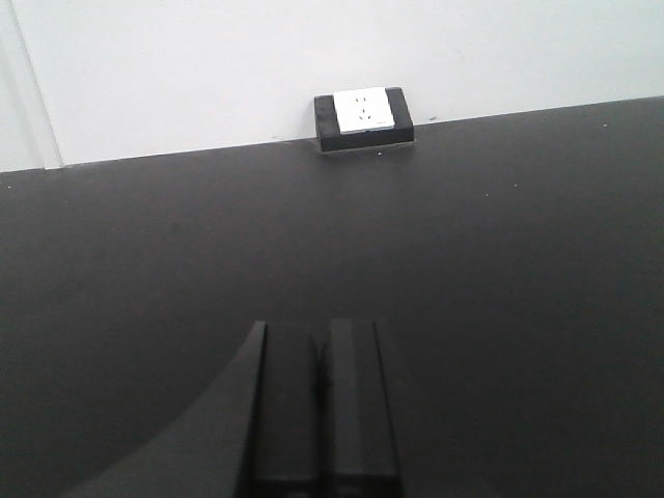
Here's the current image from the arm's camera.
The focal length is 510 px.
Query: What is the distance between the camera and the surface at (193, 228)? Report lengths in mm. Format: JSON
Result: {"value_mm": 586}
Query: depth check: the surface at (585, 369) vs the surface at (656, 109), which is farther
Format: JSON
Result: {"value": "surface at (656, 109)"}
Query: From the camera's viewpoint, is the surface at (231, 449) closer in than the surface at (587, 472)? Format: JSON
Result: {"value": true}
